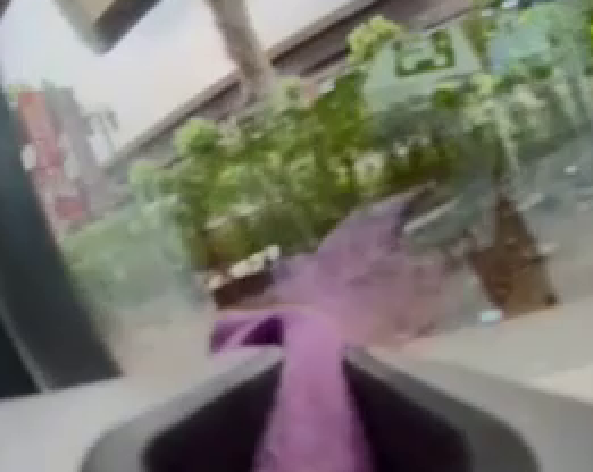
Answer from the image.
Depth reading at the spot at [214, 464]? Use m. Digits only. 0.078
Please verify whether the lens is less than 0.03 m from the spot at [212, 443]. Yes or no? No.
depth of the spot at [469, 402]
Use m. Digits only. 0.066
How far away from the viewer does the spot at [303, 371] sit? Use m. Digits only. 0.104
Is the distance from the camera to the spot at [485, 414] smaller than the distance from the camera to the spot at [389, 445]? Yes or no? Yes.
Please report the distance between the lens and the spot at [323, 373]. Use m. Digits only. 0.103
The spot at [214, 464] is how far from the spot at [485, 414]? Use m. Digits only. 0.063
